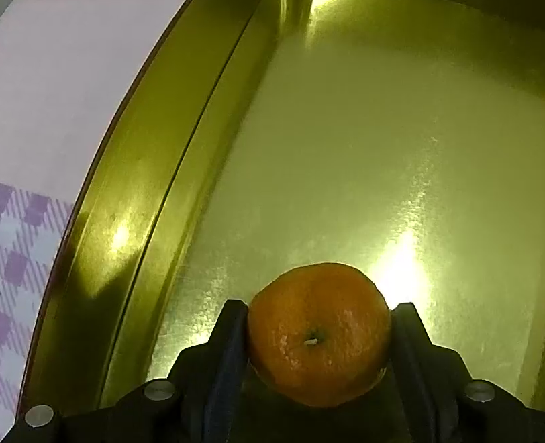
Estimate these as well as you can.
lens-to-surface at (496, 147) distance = 6 inches.
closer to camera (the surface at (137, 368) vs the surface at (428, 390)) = The surface at (428, 390).
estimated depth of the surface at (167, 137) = 5 inches.
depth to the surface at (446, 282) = 5 inches.
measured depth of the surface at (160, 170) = 6 inches.
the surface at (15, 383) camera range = 6 inches.
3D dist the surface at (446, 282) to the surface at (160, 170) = 4 inches.
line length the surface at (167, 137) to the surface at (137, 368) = 3 inches.
